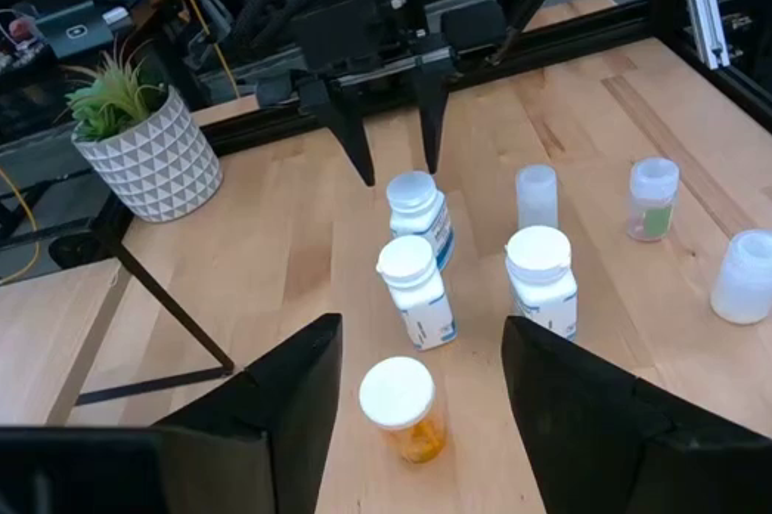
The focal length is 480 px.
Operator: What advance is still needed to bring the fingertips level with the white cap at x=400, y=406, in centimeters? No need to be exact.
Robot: 14
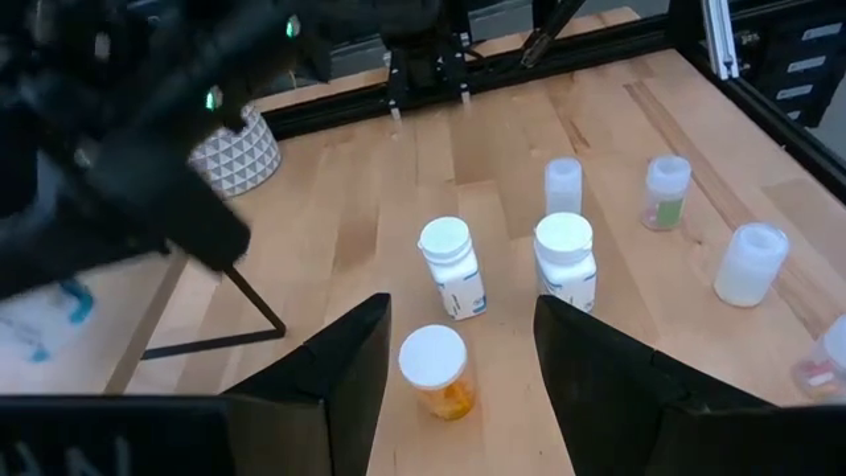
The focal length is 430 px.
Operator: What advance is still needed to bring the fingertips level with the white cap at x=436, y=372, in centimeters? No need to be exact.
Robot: 14
